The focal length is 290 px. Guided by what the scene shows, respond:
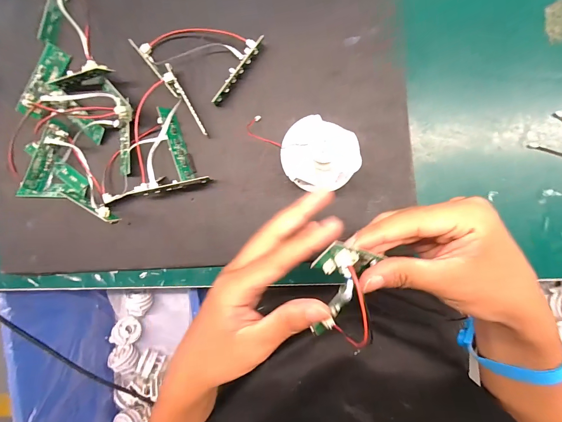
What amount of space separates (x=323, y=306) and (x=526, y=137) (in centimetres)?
29.2

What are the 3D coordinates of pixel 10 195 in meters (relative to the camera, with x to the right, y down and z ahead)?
(-0.316, -0.018, 0.342)

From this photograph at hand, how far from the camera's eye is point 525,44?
0.298 metres

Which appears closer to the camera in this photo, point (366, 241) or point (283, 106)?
point (366, 241)

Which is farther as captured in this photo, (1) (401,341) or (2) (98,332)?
(2) (98,332)

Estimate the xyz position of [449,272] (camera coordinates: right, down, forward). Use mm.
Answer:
(105, 38, 182)

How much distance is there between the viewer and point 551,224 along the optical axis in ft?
0.990

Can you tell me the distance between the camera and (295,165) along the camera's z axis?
27.7 centimetres

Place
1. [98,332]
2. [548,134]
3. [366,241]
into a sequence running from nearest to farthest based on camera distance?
[366,241]
[548,134]
[98,332]

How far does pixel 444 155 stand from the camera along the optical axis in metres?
0.311

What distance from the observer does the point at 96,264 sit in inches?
13.74

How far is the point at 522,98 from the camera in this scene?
0.303m

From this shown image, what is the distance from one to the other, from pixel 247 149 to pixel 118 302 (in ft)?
2.460

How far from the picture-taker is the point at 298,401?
0.260 metres

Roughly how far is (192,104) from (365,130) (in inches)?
7.41

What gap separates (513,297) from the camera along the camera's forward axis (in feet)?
0.602

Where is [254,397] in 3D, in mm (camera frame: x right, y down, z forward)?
(-25, 173, 271)

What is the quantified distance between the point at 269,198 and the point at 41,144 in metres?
0.252

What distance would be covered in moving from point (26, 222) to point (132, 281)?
0.463ft

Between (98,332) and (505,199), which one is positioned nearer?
(505,199)

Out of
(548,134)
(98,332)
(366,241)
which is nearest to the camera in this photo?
(366,241)

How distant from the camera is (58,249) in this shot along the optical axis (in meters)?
0.353

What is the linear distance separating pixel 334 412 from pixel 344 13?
0.378 meters
